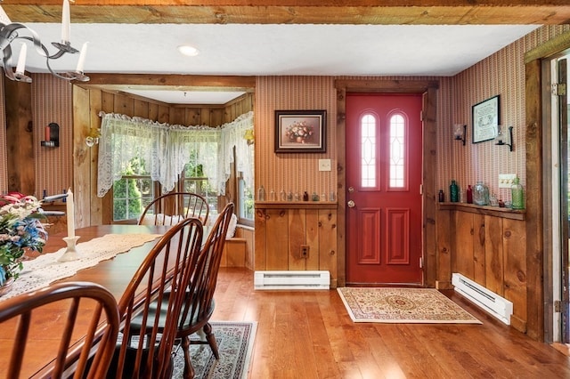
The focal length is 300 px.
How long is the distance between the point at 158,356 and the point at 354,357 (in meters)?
1.33

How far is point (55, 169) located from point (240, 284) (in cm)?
223

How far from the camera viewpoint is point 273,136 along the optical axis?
312 centimetres

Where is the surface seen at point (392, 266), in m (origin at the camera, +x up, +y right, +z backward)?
(-0.83, 1.15, -3.21)

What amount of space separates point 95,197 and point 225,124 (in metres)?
1.80

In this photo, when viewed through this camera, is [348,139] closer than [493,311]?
No

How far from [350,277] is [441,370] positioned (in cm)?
147

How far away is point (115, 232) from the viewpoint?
6.78 ft

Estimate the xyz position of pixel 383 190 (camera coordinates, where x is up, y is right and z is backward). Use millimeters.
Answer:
(-14, 1051, -3199)

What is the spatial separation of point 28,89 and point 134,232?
2.21 m

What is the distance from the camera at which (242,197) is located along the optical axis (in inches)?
158

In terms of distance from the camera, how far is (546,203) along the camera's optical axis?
2076mm

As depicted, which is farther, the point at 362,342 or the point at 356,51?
the point at 356,51

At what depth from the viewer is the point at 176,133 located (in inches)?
163

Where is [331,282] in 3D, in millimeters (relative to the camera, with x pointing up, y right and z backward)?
(-962, 483, -3098)

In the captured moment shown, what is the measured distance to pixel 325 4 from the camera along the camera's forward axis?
1517 millimetres

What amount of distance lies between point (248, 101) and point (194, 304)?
114 inches

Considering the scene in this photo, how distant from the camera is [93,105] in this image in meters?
3.42

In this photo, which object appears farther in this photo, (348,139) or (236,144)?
(236,144)

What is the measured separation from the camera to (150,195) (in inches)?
159

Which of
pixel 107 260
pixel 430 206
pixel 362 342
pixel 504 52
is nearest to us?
pixel 107 260

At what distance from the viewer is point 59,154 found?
3.07 metres

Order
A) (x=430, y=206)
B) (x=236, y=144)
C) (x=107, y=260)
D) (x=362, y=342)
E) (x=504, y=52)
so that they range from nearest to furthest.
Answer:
(x=107, y=260), (x=362, y=342), (x=504, y=52), (x=430, y=206), (x=236, y=144)
